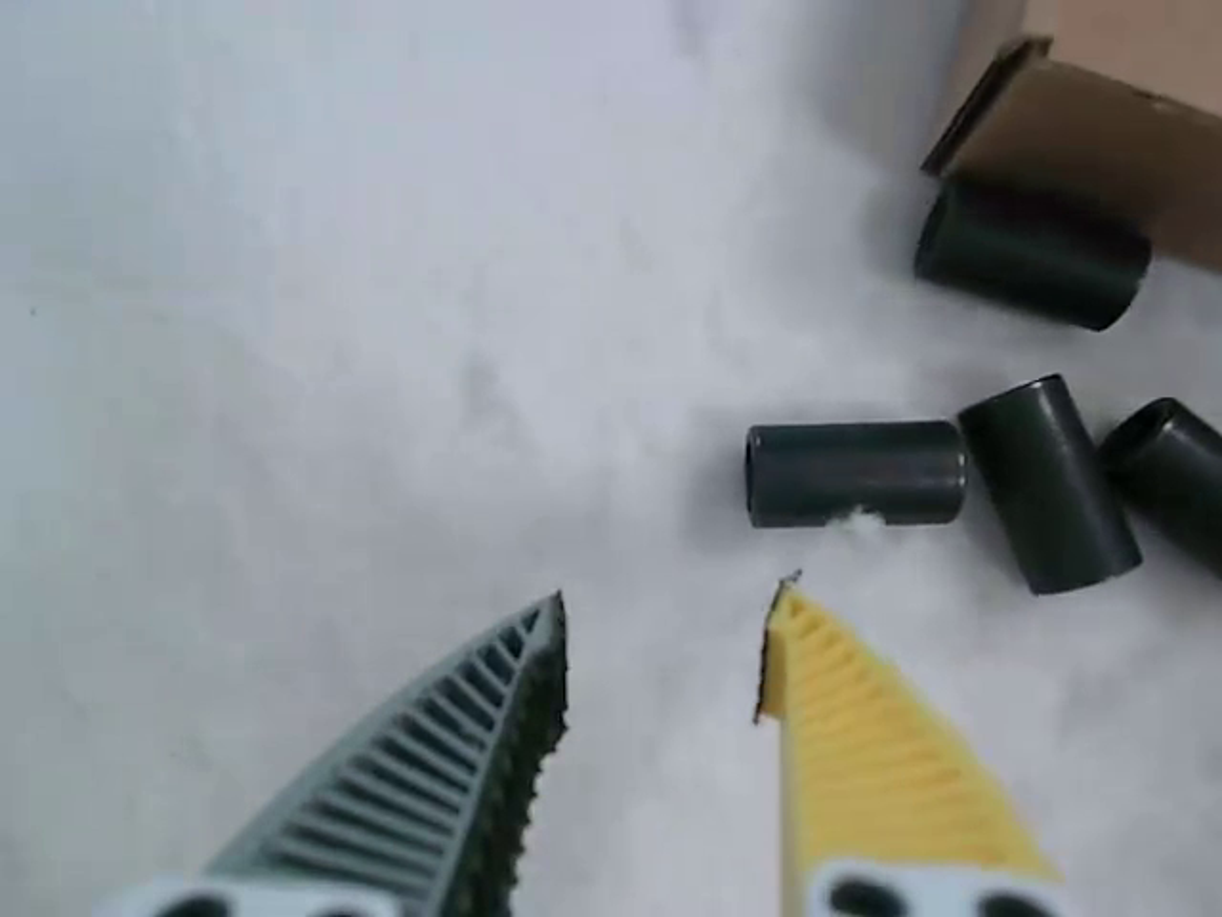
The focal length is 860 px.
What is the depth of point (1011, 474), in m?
0.144
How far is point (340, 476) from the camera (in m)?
0.160
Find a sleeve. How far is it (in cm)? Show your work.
Location: (854, 474)
Opposite edges: (745, 475), (964, 472)
Apparent size = √((964 − 745)² + (475 − 472)²) = 219 px
Real size ≈ 3.5 cm
Distance = focal length × real size / apparent size = 860 × 3.5 / 219 = 13.7 cm
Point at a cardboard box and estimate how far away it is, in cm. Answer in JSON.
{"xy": [1089, 134], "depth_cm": 13.3}
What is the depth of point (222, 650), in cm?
15.7
